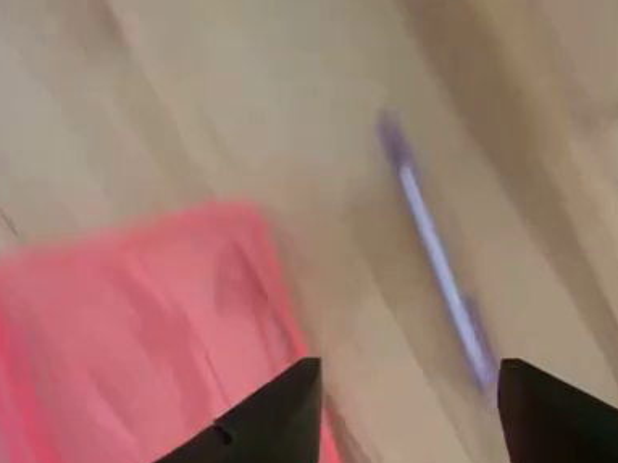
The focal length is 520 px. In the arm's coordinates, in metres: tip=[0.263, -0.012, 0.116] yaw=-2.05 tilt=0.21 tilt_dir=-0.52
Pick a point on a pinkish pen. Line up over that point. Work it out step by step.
Pinkish pen: at (446, 279)
Spot straight below the gripper: (386, 287)
Gap right in the image ≈ 0.028 m
Gap up in the image ≈ 0.003 m
Image right, in the arm's axes = (cos(yaw), sin(yaw)) = (cos(-2.05), sin(-2.05)) = (-0.461, -0.887)
Image up, in the arm's axes = (-sin(yaw), cos(yaw)) = (0.887, -0.461)
Move = gap right · image right + gap up · image up = 0.028 · (-0.461, -0.887) + 0.003 · (0.887, -0.461) = (-0.010, -0.026) m
New position = tip + move = (0.263, -0.012) + (-0.010, -0.026) = (0.253, -0.038) m
Distance to move = √((-0.010)² + (-0.026)²) = 0.028 m
Lined up already (within 0.02 m)? 0.028 ≥ 0.02, so no
